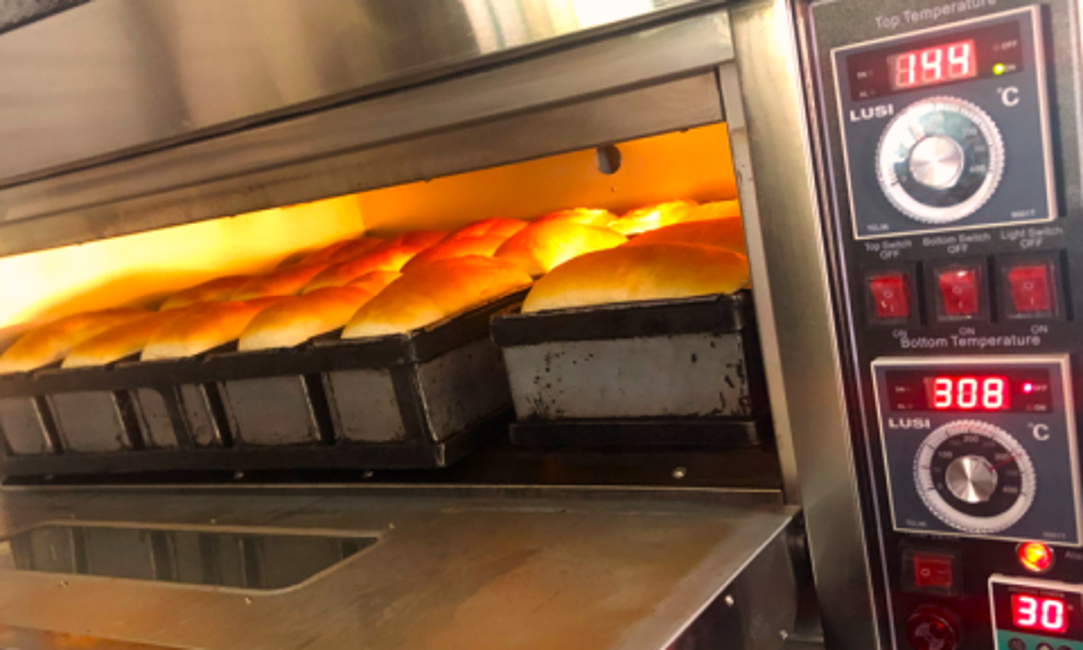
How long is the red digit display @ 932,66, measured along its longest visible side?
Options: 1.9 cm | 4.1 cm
4.1 cm

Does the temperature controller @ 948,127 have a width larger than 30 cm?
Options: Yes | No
No

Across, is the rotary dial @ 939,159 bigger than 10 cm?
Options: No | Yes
No

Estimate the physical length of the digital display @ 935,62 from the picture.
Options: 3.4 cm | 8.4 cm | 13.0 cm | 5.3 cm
8.4 cm

